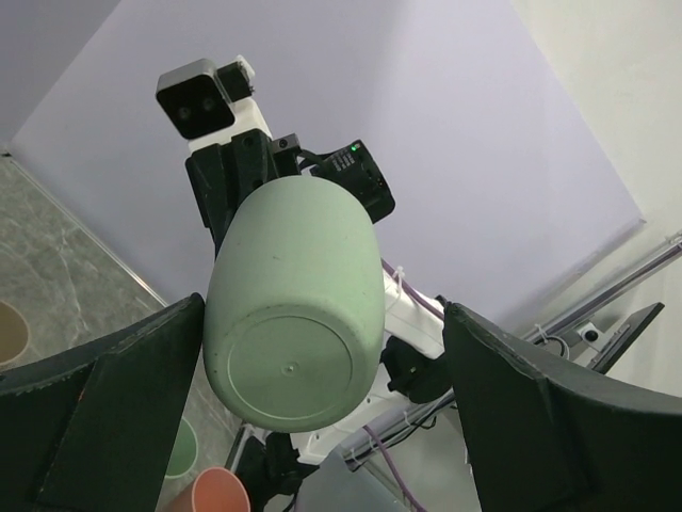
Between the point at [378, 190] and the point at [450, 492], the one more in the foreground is the point at [378, 190].
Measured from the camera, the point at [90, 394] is eight centimetres away.
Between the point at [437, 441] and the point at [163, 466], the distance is one hundred six centimetres.
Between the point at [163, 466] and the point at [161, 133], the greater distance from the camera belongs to the point at [161, 133].
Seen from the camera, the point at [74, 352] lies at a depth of nine centimetres.
